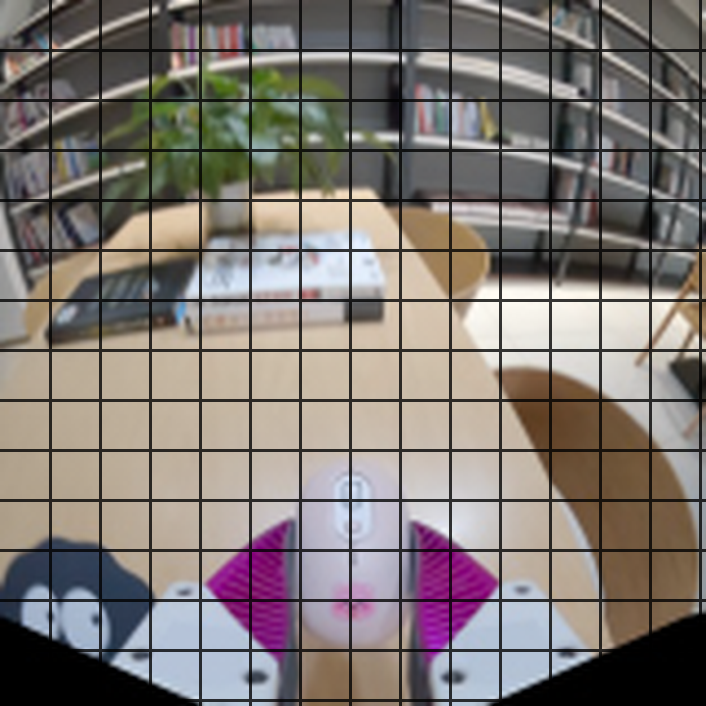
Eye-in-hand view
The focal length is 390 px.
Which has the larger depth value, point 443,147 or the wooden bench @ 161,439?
point 443,147
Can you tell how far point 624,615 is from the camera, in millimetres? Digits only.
294
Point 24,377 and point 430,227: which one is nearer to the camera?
point 24,377
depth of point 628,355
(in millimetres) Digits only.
1751
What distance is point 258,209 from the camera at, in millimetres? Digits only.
916
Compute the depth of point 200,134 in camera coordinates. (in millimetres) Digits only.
505
